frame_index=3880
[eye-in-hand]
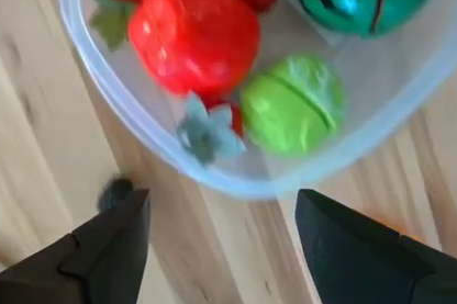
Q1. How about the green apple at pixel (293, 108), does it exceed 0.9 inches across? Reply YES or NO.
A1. YES

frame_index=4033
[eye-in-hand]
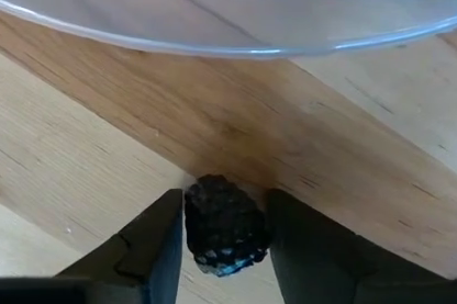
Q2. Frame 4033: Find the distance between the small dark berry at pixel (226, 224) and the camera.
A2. 3.5 inches

